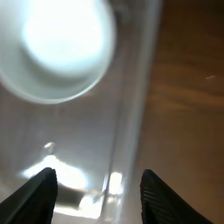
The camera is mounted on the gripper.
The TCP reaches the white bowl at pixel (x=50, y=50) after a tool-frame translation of 4.9 cm left, 4.1 cm up and 14.6 cm forward.
